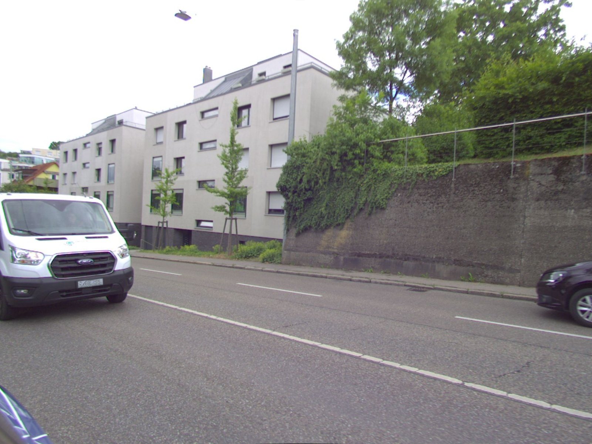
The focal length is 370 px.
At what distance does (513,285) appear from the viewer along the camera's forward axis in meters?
9.57

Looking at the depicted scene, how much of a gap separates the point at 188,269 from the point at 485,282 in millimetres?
10719

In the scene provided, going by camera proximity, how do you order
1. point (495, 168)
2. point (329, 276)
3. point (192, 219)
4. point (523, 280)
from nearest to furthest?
point (523, 280) < point (495, 168) < point (329, 276) < point (192, 219)

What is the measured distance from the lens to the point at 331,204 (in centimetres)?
1399

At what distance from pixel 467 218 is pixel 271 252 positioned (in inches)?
326

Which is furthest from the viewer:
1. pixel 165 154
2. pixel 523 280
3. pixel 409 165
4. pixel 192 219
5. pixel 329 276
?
pixel 165 154

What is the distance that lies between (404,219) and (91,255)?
8990mm

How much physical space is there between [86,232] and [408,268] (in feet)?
29.5

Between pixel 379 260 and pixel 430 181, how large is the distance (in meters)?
3.03

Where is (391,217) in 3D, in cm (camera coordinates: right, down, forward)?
(324, -15, 1243)

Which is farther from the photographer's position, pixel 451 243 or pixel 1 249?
pixel 451 243

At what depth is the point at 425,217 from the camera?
38.1ft

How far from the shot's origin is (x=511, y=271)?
9775 mm

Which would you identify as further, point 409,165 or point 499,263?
point 409,165

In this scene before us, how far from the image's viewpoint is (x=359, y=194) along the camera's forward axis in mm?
13423

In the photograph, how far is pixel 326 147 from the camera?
14.0m

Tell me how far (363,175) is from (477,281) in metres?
5.22

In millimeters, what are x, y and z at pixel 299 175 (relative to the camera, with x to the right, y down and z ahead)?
(138, -1821, 14836)

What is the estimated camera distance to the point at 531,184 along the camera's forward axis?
9.76m

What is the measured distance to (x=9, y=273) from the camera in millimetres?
6447

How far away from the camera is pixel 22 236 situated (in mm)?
6901

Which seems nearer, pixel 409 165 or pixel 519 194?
pixel 519 194

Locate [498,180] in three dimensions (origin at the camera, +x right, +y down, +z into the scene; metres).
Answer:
(5.75, -1.16, 10.33)
